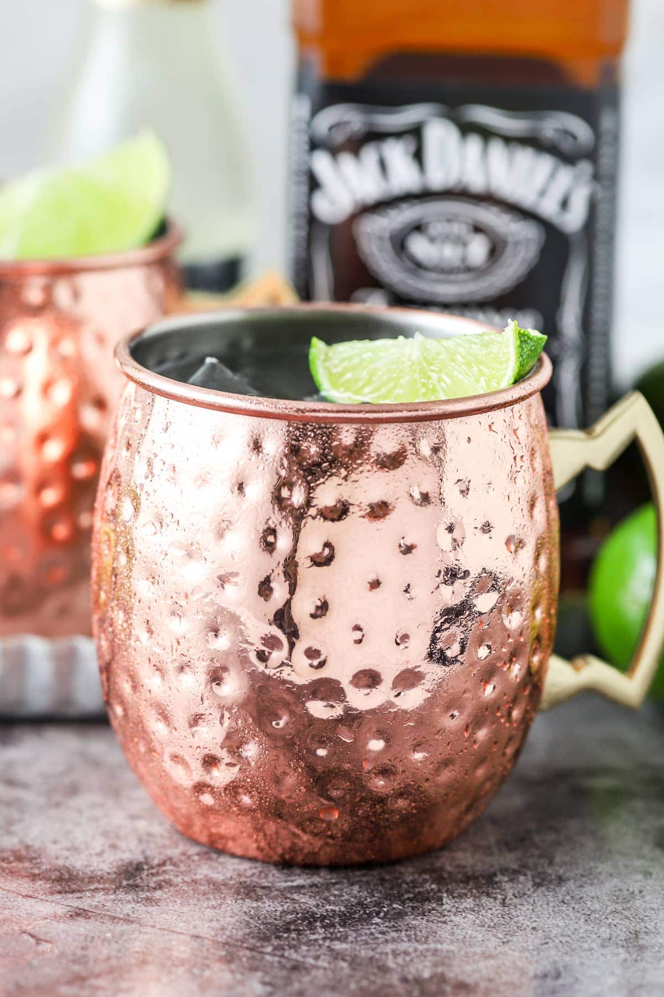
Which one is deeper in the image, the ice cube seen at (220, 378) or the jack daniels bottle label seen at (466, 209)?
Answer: jack daniels bottle label
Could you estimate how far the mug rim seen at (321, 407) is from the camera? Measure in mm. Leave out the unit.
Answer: 355
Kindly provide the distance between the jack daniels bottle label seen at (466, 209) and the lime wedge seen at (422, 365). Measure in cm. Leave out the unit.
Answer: 16.7
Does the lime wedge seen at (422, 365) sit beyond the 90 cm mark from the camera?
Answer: No
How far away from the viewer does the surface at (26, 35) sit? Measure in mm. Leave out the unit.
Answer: 732
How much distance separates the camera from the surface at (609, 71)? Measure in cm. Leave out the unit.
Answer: 53.3
